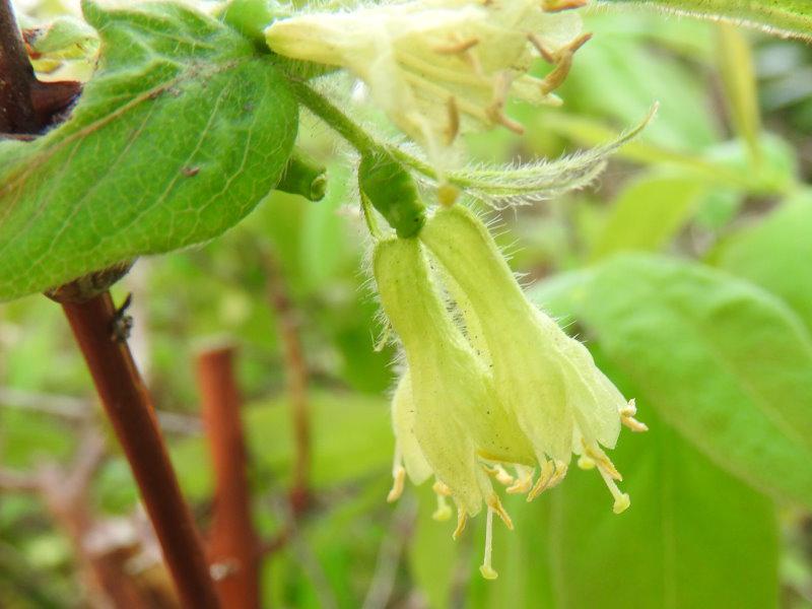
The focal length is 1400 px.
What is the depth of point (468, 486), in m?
0.063
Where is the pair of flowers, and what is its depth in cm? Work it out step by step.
Location: (486, 376)
Endpoints: (419, 232), (541, 491)
Apparent size = sqrt((541 - 419)^2 + (491 - 232)^2) = 286 px
Physical size ≈ 1.3 cm
Depth = focal length * physical size / apparent size = 1400 * 1.3 / 286 = 6.4 cm
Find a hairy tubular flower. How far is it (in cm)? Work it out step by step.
Location: (443, 394)
Endpoints: (394, 239), (494, 573)
Apparent size = sqrt((494 - 394)^2 + (573 - 239)^2) = 349 px
Physical size ≈ 1.6 cm
Depth = focal length * physical size / apparent size = 1400 * 1.6 / 349 = 6.4 cm
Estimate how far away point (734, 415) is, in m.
0.074
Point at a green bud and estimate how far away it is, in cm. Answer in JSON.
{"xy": [392, 193], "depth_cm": 6.1}
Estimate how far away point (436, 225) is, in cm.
6.3
